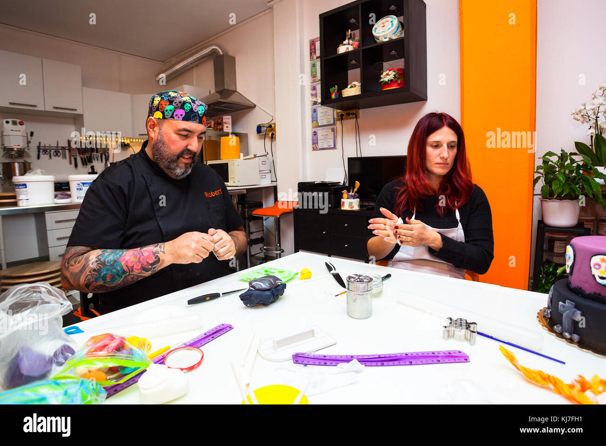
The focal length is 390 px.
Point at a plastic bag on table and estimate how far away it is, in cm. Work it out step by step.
Position in the image: (107, 359)
Edges: (52, 377), (151, 347)
Apparent span = √((151 - 52)² + (377 - 347)²) = 103 px
Real span ≈ 16.0 cm
Depth = focal length · real span / apparent span = 390 · 16.0 / 103 = 60.6 cm
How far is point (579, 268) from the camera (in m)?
0.705
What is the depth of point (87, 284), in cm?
103.0
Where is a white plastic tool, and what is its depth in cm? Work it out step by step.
Position in the image: (476, 318)
Edges: (399, 295), (541, 343)
Apparent span = √((541 - 399)² + (343 - 295)²) = 150 px
Real span ≈ 29.2 cm
Depth = focal length · real span / apparent span = 390 · 29.2 / 150 = 75.9 cm
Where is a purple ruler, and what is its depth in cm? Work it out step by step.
Position in the image: (385, 358)
Edges: (292, 359), (468, 357)
Apparent span = √((468 - 292)² + (359 - 357)²) = 176 px
Real span ≈ 30.1 cm
Depth = focal length · real span / apparent span = 390 · 30.1 / 176 = 66.7 cm
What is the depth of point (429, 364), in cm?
66.2
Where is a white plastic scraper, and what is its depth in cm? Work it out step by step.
Position in the image: (295, 344)
Edges: (258, 352), (331, 336)
Apparent span = √((331 - 258)² + (352 - 336)²) = 75 px
Real span ≈ 13.8 cm
Depth = focal length · real span / apparent span = 390 · 13.8 / 75 = 71.8 cm
